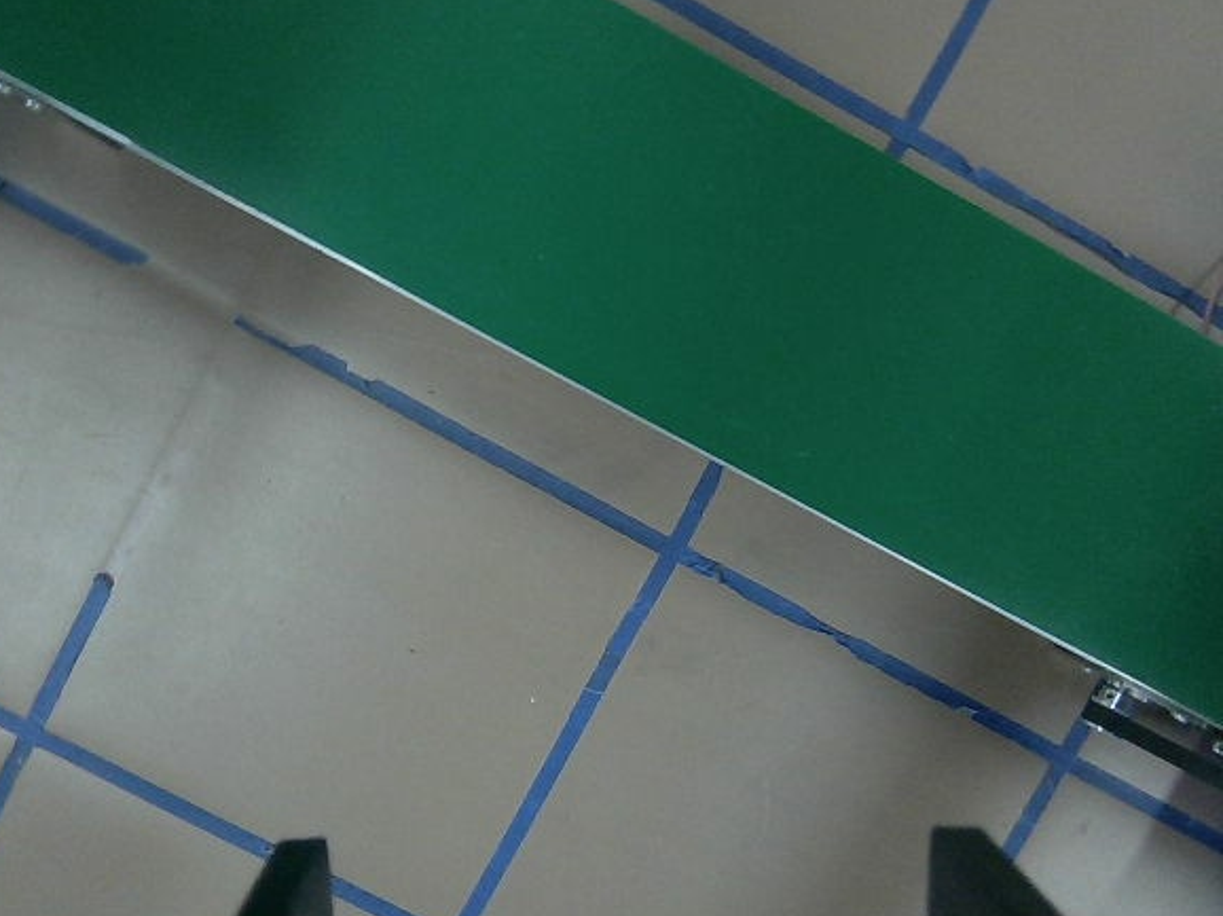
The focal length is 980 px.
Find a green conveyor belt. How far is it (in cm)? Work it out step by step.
Pixel: (542, 166)
Edge pixels: (542, 362), (705, 58)
Size in pixels = √((705 − 542)² + (362 − 58)²) = 345 px
Physical size ≈ 14.4 cm
Distance from the camera = focal length × physical size ÷ size in pixels = 980 × 14.4 ÷ 345 = 40.9 cm
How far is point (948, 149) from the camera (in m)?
0.487
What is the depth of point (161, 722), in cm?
50.5
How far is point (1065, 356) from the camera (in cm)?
42.6
